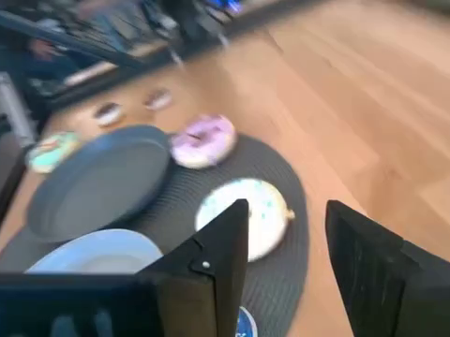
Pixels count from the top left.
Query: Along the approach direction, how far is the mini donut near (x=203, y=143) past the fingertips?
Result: 245mm.
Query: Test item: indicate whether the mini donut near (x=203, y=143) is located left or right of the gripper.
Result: Left.
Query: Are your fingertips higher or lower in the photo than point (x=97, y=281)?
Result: Higher.
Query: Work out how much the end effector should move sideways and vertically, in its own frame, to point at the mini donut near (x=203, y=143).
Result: Left 78mm, down 41mm.
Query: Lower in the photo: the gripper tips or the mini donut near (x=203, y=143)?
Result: The gripper tips.
